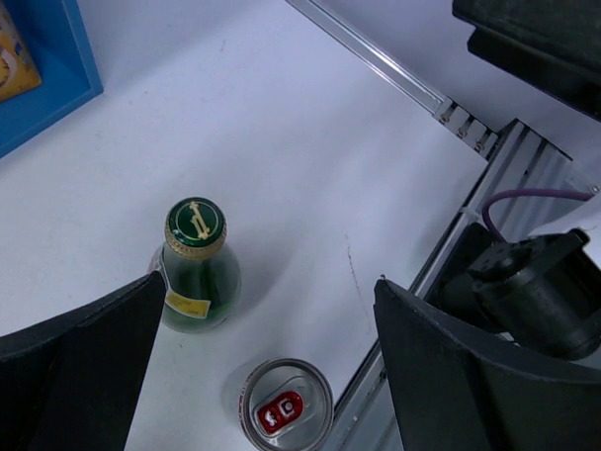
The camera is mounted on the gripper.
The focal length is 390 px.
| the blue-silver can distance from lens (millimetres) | 206 |
